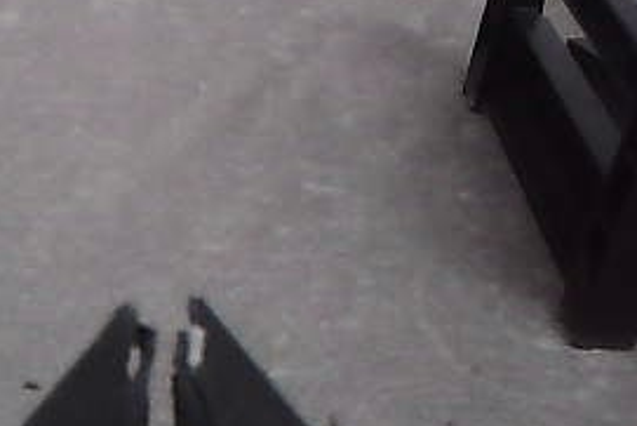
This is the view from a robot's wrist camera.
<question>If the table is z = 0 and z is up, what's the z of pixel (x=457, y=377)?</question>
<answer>0.0 cm</answer>
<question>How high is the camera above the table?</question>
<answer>20.6 cm</answer>
